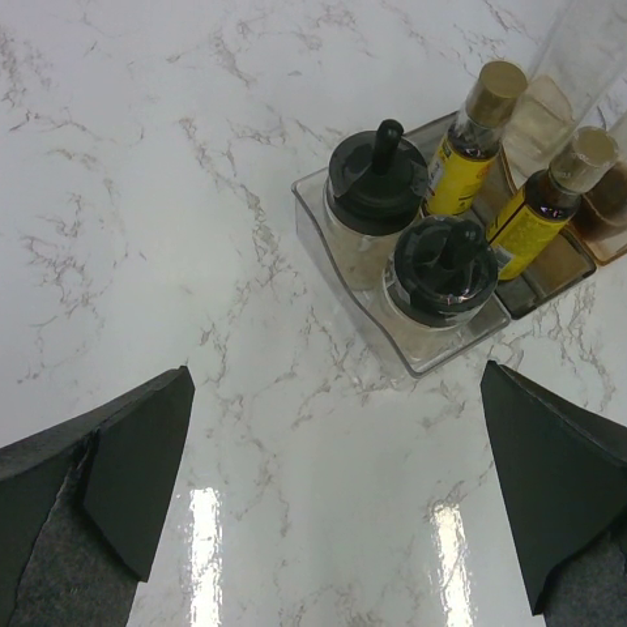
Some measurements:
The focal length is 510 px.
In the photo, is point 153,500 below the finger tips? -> Yes
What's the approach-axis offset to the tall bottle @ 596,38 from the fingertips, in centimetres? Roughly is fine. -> 25 centimetres
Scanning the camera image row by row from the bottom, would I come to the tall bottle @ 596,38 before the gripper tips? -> No
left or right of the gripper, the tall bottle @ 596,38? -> Right
